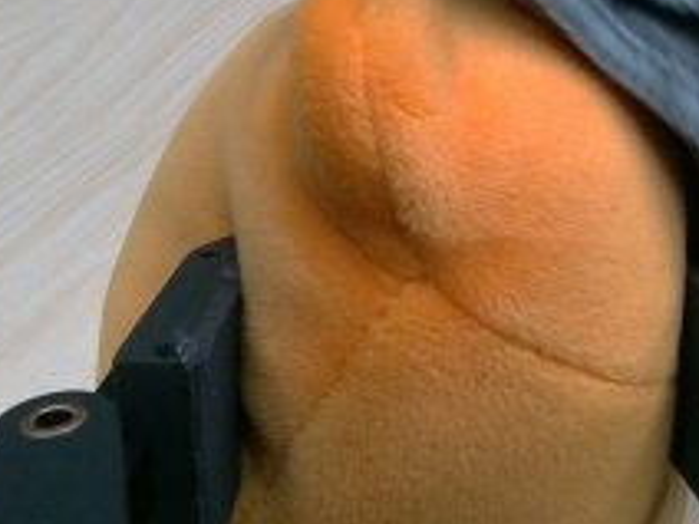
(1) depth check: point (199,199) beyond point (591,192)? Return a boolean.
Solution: True
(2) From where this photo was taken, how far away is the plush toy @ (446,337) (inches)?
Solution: About 3.0 inches
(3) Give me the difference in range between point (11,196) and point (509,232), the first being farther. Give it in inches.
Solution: About 7.2 inches
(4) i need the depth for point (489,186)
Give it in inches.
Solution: About 2.9 inches
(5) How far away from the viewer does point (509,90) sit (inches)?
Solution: About 3.0 inches
